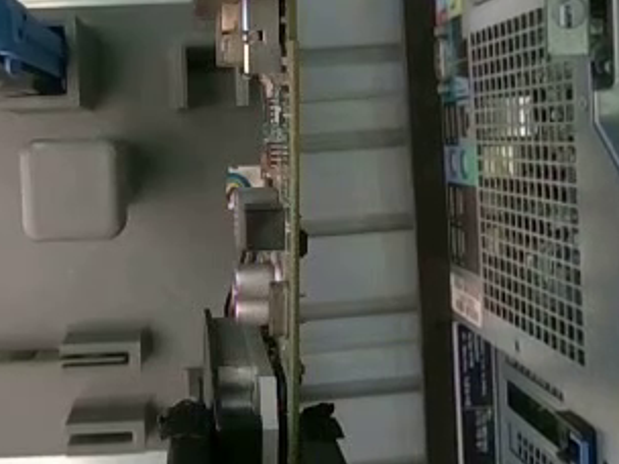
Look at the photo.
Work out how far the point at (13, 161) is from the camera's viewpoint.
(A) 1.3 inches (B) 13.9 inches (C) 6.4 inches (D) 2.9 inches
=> (B) 13.9 inches
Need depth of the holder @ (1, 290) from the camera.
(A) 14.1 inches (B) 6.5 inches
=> (A) 14.1 inches
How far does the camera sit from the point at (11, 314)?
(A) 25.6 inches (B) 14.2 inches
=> (B) 14.2 inches
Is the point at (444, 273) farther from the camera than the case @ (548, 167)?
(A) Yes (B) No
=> (A) Yes
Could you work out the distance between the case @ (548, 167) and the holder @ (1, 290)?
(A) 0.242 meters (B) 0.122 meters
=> (A) 0.242 meters
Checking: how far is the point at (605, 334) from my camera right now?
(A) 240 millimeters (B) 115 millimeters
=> (A) 240 millimeters
